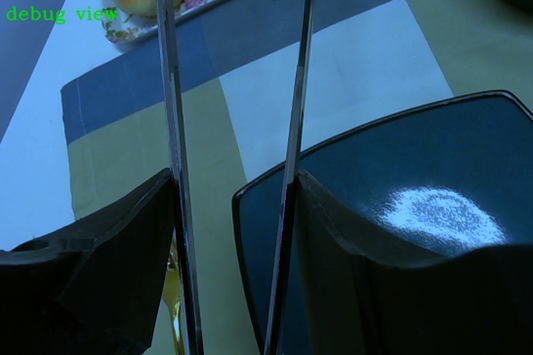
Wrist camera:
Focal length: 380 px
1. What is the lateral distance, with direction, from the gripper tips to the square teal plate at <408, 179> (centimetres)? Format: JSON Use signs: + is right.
{"right_cm": 9.2}
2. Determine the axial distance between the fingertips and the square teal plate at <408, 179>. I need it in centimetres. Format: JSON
{"answer_cm": 3.2}
